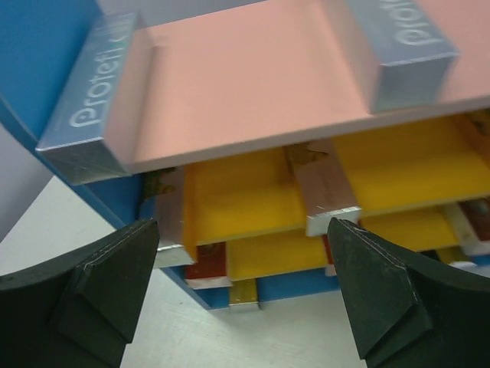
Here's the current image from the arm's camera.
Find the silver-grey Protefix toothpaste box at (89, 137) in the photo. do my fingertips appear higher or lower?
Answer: lower
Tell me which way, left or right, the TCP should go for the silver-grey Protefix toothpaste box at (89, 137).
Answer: left
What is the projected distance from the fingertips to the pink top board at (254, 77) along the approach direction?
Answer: 5.9 in
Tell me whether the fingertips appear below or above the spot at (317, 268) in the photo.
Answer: above
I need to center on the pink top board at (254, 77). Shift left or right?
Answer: right
